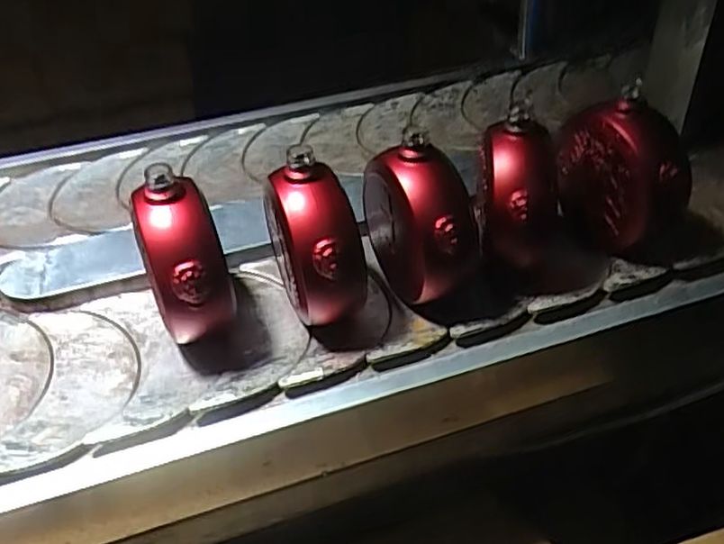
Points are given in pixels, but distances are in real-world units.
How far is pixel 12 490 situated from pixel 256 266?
0.29 meters

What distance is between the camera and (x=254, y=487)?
1.774 ft

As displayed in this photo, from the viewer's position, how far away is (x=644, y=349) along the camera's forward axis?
60.3 cm

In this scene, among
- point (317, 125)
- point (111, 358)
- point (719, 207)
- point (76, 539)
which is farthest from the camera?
point (317, 125)

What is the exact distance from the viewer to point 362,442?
0.55m

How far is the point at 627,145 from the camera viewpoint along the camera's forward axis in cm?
59.3

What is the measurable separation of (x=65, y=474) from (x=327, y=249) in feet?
0.82

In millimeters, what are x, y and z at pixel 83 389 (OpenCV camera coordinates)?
(-232, 98, 565)

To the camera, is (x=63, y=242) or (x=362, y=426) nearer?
(x=362, y=426)

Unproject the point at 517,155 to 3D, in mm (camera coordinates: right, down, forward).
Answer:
(139, -104, 605)

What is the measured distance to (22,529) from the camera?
0.48 m

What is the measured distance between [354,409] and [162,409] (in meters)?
0.15

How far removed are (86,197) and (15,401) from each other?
292mm

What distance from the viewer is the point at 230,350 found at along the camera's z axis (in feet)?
1.96

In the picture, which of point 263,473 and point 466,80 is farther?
point 466,80

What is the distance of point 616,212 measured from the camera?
0.62m

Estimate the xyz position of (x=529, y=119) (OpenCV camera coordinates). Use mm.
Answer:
(143, -130, 580)

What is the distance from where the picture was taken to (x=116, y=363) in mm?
588

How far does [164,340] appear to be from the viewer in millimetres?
610

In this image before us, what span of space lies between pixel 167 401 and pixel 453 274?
10.07 inches

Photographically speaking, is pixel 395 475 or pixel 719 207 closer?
pixel 395 475

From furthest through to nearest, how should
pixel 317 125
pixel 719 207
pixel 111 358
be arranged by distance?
1. pixel 317 125
2. pixel 719 207
3. pixel 111 358

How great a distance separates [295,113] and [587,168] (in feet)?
1.39
